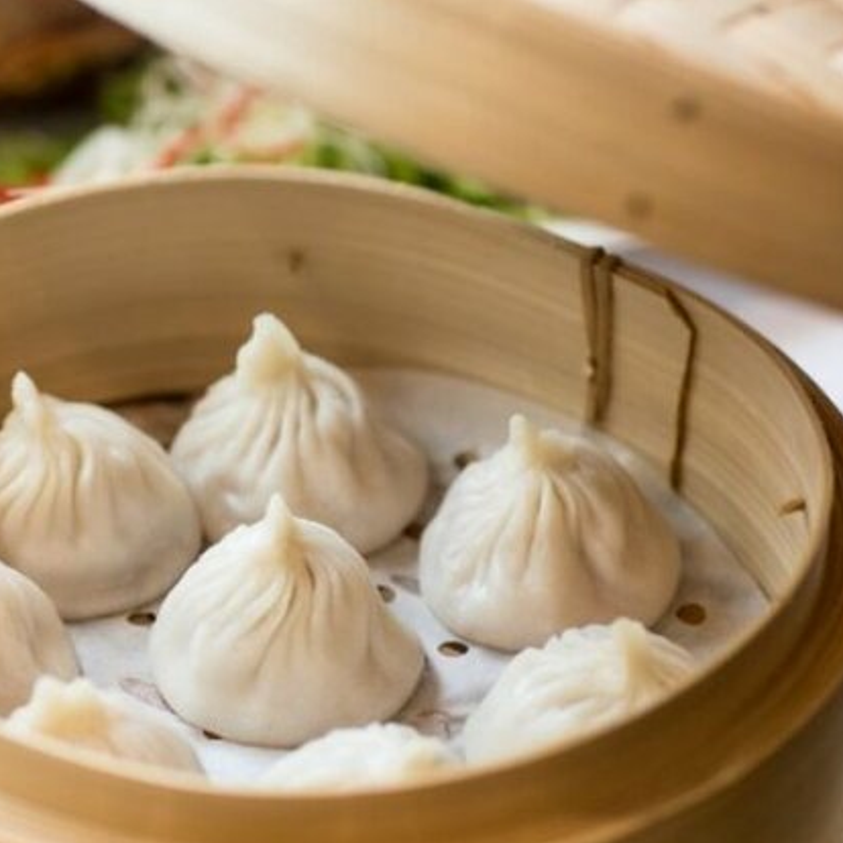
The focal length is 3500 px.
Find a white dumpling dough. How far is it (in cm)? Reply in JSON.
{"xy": [282, 638], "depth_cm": 59.8}
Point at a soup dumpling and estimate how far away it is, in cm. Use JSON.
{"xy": [546, 544], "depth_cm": 61.9}
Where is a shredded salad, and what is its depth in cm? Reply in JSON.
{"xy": [198, 137], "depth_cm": 82.6}
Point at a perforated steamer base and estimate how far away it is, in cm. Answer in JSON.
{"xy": [396, 565], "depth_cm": 65.7}
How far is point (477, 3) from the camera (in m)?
0.519
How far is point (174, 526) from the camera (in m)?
0.648
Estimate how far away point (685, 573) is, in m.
0.638
